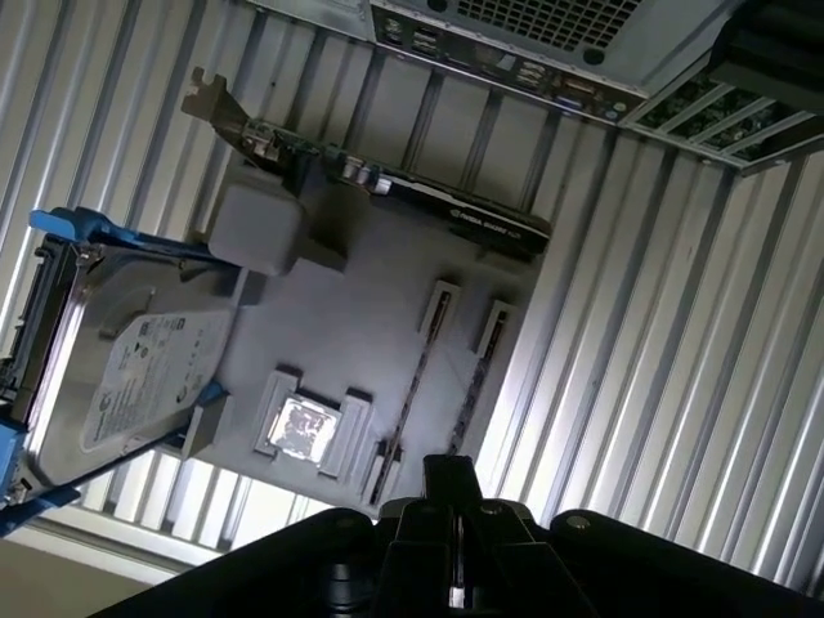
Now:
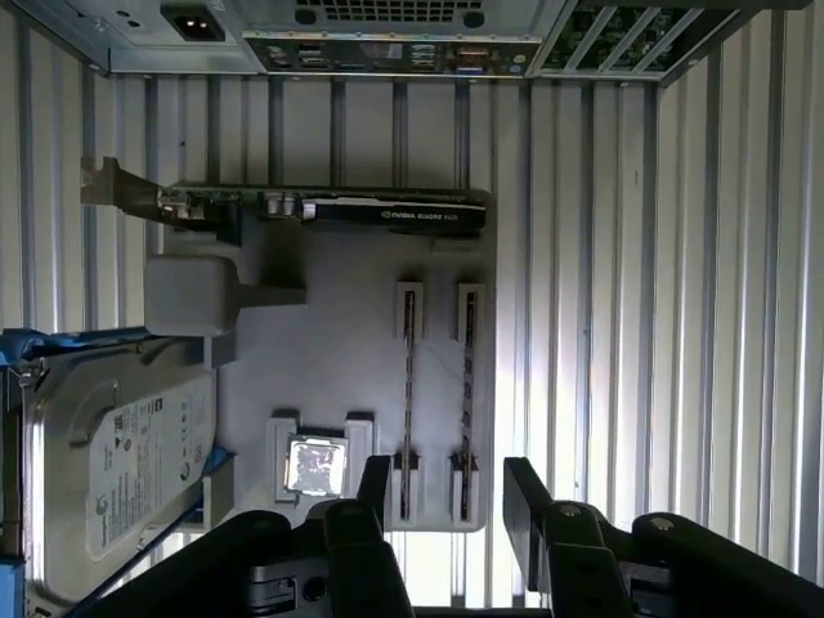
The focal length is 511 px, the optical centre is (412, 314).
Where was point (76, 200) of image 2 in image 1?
[154, 105]
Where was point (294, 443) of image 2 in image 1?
[289, 401]
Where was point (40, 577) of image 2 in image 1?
[35, 451]
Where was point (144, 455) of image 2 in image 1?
[154, 367]
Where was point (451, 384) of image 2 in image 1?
[455, 392]
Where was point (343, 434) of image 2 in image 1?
[338, 407]
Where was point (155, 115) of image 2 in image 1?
[255, 48]
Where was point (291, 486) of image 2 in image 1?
[274, 440]
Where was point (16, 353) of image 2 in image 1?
[84, 231]
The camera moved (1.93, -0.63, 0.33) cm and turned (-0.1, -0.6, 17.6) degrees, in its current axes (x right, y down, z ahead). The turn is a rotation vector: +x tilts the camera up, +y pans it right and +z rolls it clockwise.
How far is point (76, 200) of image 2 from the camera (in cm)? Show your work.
Match in image 1: (154, 105)
Lens distortion: small
Corrected for the turn = (154, 105) rotated by (0.1, 0.6, -17.6) degrees = (110, 192)
Shift in x = 110 − 76 = 34 px
Pixels from centre = 110 − 412 = -302 px
Depth = (focal length × move right − pixels from centre × move ahead) ÷ shift = (511 × 1.93 − (-302) × 0.33) ÷ 34 = (986.23 − (-99.66)) ÷ 34 = 1085.89 ÷ 34 = 31.9 cm
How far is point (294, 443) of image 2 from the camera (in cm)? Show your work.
Match in image 1: (289, 401)
Lens distortion: small
Corrected for the turn = (289, 401) rotated by (0.1, 0.6, -17.6) degrees = (326, 432)
Shift in x = 326 − 294 = 32 px
Pixels from centre = 326 − 412 = -86 px
Depth = (focal length × move right − pixels from centre × move ahead) ÷ shift = (511 × 1.93 − (-86) × 0.33) ÷ 32 = (986.23 − (-28.38)) ÷ 32 = 1014.61 ÷ 32 = 31.7 cm
